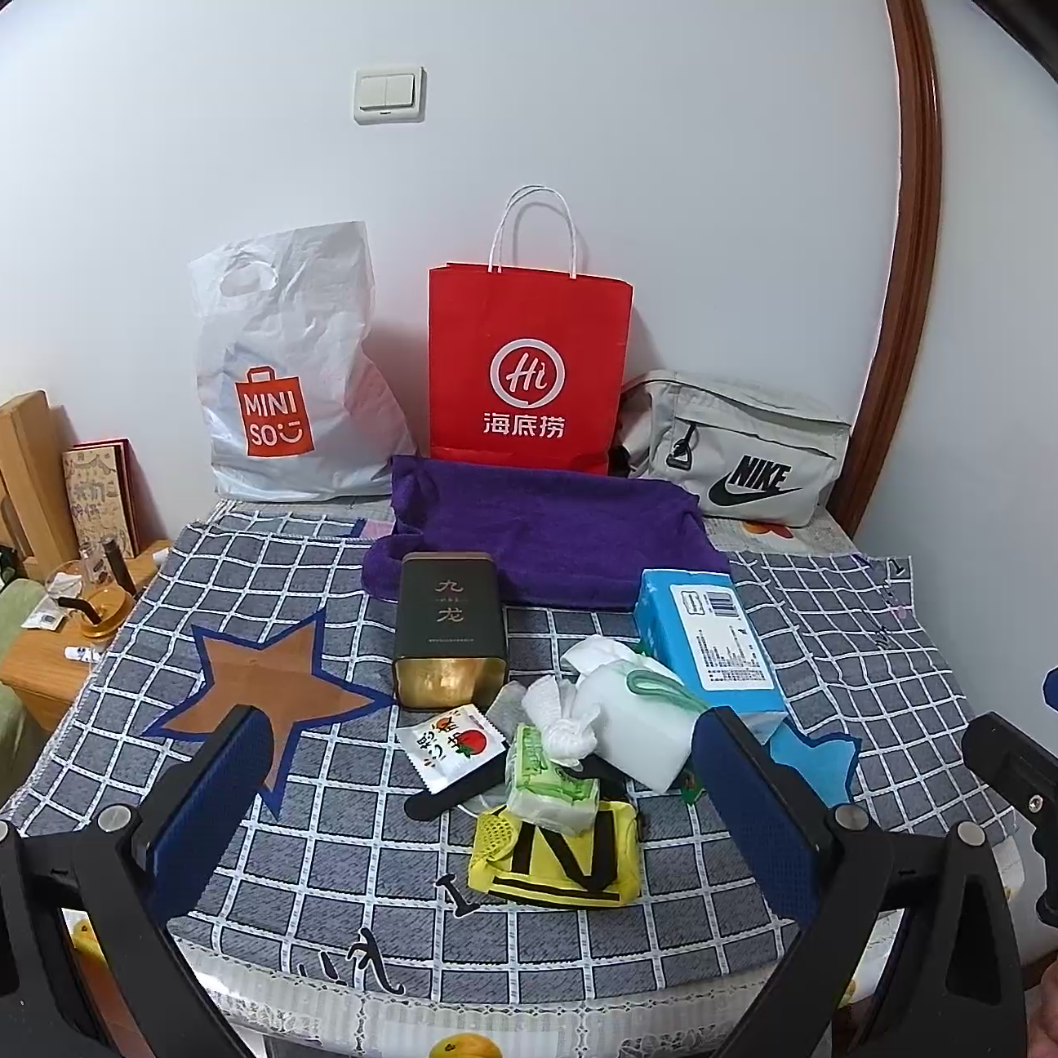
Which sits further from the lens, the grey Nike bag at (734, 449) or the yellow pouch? grey Nike bag
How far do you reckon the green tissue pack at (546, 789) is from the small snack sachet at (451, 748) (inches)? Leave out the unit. 3.2
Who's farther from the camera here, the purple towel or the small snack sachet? purple towel
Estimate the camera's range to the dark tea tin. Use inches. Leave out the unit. 14.0
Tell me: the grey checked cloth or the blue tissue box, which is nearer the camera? blue tissue box
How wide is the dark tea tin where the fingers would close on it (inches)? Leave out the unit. 3.1
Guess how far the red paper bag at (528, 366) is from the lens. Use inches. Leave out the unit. 21.1
